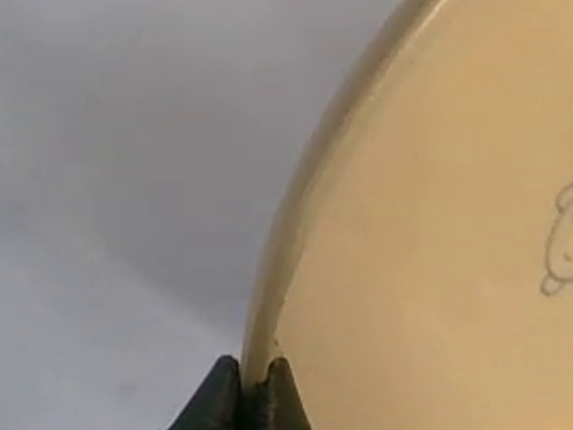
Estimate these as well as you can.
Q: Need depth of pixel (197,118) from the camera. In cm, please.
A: 35.7 centimeters.
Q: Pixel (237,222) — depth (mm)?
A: 371 millimeters.
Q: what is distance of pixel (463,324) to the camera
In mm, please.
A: 169 millimeters.
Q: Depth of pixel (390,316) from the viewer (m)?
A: 0.155 meters.
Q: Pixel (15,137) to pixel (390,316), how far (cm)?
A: 22.2 centimeters.
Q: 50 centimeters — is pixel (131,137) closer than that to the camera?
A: Yes.
